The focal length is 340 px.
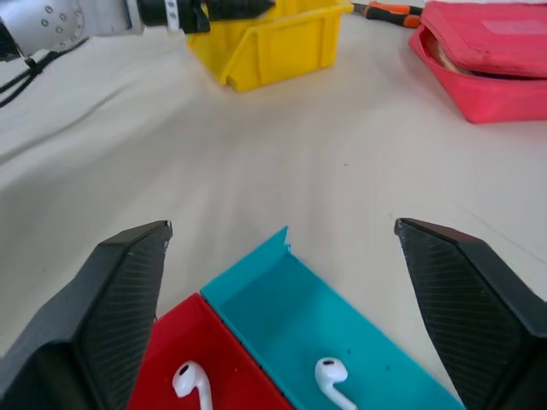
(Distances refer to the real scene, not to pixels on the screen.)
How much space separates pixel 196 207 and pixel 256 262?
0.094 metres

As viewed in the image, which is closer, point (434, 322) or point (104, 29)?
point (434, 322)

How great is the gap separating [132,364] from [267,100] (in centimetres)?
38.6

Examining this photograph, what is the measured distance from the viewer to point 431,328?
0.083 m

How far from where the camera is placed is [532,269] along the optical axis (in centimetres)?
24.5

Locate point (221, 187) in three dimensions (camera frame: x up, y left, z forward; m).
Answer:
(0.015, 0.044, 0.316)

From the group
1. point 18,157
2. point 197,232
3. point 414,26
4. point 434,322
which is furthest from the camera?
point 414,26

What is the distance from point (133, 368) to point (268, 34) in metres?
0.382

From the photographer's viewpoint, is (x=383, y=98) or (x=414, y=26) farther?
(x=414, y=26)

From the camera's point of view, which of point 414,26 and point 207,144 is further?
point 414,26

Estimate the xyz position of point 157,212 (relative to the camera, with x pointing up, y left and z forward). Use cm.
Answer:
(-0.7, 9.6, 29.3)

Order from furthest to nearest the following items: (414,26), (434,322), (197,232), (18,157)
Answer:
(414,26)
(18,157)
(197,232)
(434,322)

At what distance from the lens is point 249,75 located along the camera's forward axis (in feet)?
1.326

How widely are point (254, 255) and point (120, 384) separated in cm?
15.8

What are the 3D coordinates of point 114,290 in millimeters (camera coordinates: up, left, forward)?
(-17, 30, 65)

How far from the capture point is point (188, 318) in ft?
0.658

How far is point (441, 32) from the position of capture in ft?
1.370

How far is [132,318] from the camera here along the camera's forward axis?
72 mm

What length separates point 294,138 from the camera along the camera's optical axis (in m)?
0.365

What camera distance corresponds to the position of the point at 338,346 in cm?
20.6

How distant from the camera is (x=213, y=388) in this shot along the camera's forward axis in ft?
0.618

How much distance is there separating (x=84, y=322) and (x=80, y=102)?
45.2cm

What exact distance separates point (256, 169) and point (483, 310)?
0.915ft
